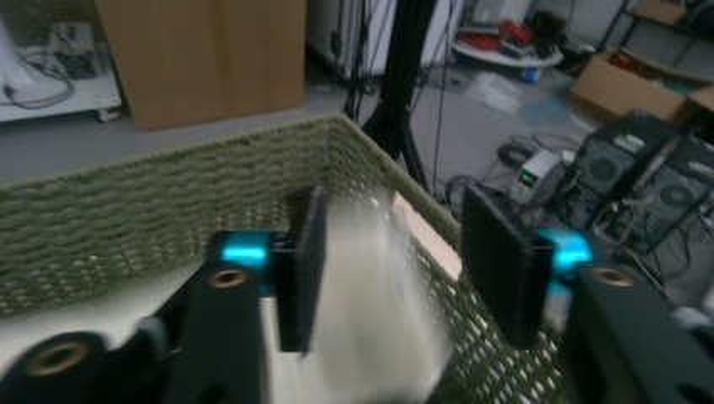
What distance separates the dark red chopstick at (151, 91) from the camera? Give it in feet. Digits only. not in this picture
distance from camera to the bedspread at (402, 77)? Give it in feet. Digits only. not visible
